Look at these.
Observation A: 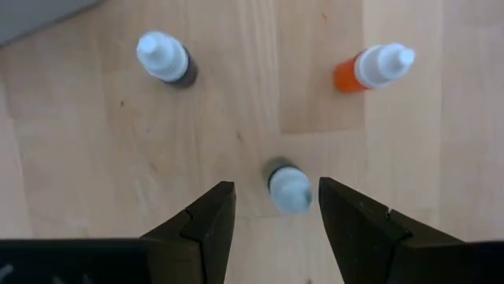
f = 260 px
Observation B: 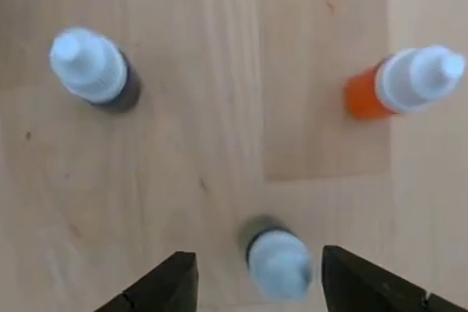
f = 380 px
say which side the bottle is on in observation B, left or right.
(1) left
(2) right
1
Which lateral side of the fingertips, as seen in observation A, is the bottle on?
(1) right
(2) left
2
